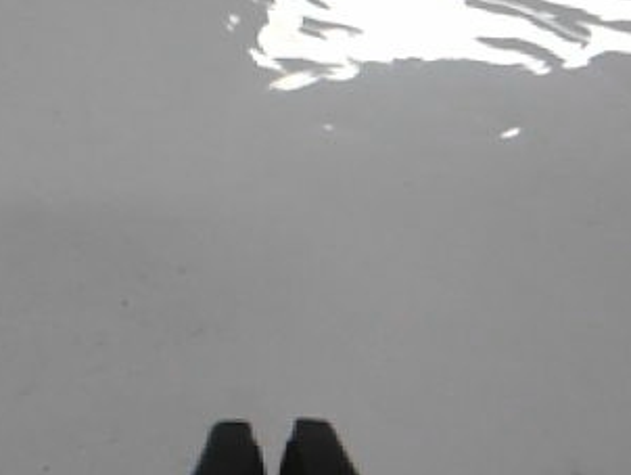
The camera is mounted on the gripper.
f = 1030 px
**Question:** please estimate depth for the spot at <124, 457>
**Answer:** around 17.1 centimetres

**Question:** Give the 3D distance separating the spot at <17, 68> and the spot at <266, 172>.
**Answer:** around 4.9 centimetres

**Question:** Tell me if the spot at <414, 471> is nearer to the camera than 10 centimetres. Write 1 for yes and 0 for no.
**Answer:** 0

